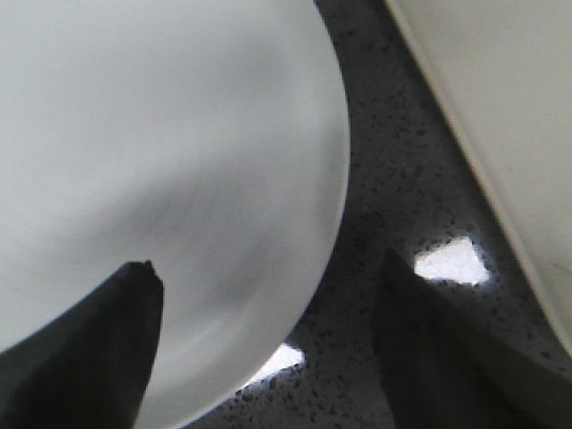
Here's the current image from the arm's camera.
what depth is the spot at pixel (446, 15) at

16.8 cm

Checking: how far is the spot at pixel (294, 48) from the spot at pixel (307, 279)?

7.7 cm

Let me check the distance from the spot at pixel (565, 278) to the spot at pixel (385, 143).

6.8 cm

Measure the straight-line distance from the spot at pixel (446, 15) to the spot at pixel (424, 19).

0.8 cm

